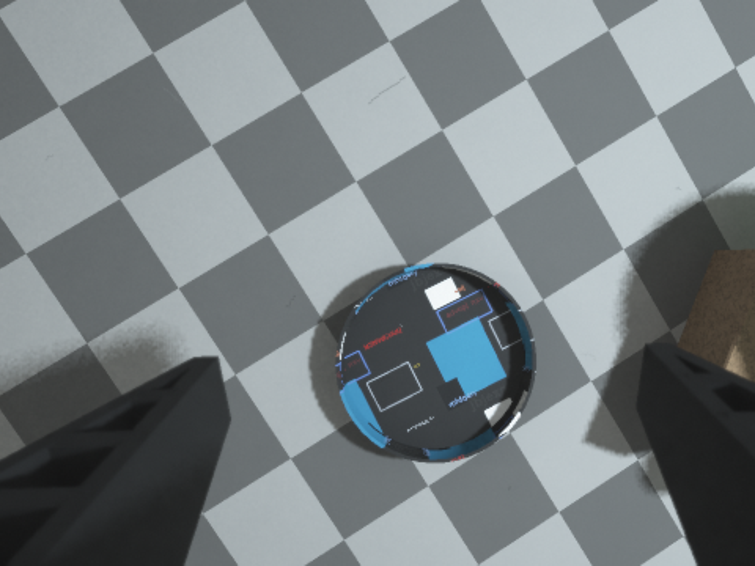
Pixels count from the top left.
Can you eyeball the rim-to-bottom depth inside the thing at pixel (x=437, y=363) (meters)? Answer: about 0.009 m
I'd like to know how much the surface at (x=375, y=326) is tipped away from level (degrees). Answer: about 0°
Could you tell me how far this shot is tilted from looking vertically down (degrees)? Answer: about 3°
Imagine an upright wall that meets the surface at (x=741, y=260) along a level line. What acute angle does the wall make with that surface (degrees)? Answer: about 0°
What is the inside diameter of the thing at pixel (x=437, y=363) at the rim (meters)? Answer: about 0.069 m
